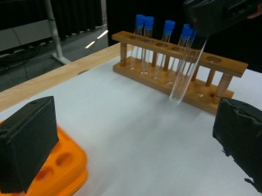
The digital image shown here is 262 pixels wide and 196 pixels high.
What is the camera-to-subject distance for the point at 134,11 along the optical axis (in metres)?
1.212

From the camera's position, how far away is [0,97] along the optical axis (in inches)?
14.10

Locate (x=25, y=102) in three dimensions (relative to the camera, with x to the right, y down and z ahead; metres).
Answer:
(-0.195, 0.008, 0.317)

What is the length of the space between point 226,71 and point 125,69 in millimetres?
197

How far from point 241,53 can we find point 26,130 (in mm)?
967

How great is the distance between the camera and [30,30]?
1.466 m

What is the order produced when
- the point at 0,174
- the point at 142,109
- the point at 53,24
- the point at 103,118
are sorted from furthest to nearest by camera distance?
the point at 53,24, the point at 142,109, the point at 103,118, the point at 0,174

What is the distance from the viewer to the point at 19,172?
0.061m

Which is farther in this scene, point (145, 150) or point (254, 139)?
point (145, 150)

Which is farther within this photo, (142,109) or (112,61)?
(112,61)

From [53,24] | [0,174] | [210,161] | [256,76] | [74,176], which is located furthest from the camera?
[53,24]

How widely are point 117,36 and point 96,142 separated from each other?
0.702ft

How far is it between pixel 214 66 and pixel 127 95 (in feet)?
0.507

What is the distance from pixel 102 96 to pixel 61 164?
0.588ft

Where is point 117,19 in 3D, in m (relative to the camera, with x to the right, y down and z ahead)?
(-0.107, -0.587, 1.337)

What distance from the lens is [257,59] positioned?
815mm

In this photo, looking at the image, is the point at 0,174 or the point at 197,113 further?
the point at 197,113

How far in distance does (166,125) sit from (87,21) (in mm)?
2432

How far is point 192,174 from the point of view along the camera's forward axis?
0.740ft

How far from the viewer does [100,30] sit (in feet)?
8.253

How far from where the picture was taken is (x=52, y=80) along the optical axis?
16.37 inches

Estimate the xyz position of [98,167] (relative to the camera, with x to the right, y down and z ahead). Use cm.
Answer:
(-4.1, 8.9, 22.5)

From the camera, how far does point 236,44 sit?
0.831 metres
